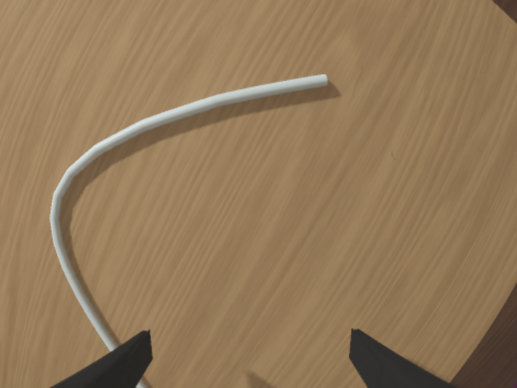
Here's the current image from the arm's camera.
**What is the Euclidean distance from the gripper fingertips to pixel [37, 219]?**
0.132 metres.

**Give the straight-line distance between pixel [444, 248] and the tool tip.**
0.116 metres.

**how far is pixel [236, 260] off the gripper line vertically in the hand cam**
Up 0.034 metres.

**Which way is pixel [236, 260] from the fingertips, left or right, and how far?**
Left 0.007 metres.

**gripper pushed 0.07 metres where it points... still short of pixel [236, 260]? Yes or no?**
No.

